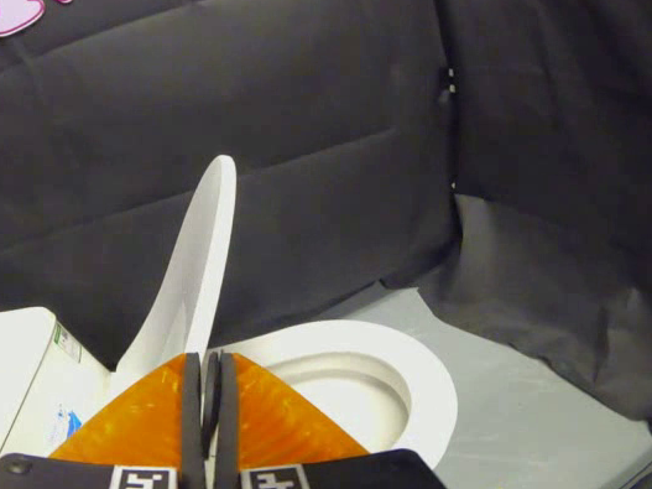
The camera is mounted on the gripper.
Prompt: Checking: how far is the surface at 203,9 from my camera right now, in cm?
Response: It's about 53.1 cm away.

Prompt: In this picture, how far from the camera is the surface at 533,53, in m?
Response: Approximately 0.590 m.

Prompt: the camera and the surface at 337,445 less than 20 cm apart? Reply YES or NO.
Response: YES

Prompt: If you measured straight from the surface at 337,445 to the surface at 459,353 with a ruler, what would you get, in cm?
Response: Looks like 85.5 cm.

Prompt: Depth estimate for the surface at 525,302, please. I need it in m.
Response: Maybe 0.865 m.

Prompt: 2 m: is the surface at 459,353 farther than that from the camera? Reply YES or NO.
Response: NO

